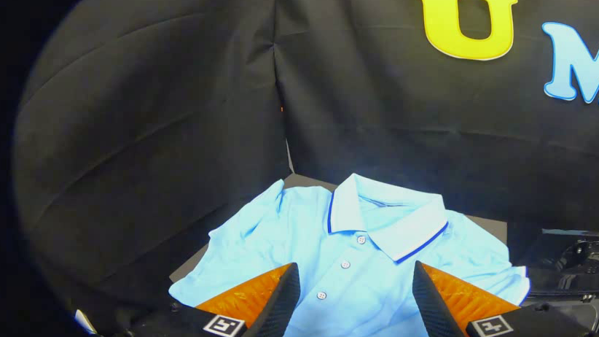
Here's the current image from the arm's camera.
Question: Check: the spot at (406, 289) nearer than 0.076 m to camera? Return a boolean.
Answer: False

Question: How far is the spot at (246, 134) to the spot at (406, 289)? (in m) Answer in a sentence.
Answer: From the spot at (246, 134) to the spot at (406, 289) it is 0.695 m.

Question: How far is the spot at (289, 81) from me, looking through this camera? (in m) Answer in a sentence.
Answer: In this image, the depth of the spot at (289, 81) is roughly 0.755 m.

Question: depth from camera for the spot at (246, 134)
(in m) Answer in a sentence.
Answer: The image puts the spot at (246, 134) at a depth of 0.769 m.

Question: Estimate depth: the spot at (412, 230). (in m) Answer in a sentence.
Answer: Along the camera's viewing axis, the spot at (412, 230) is 0.244 m out.

Question: Estimate how far from the lens the spot at (492, 257) is. (in m) Answer in a sentence.
Answer: In this image, the depth of the spot at (492, 257) is roughly 0.191 m.

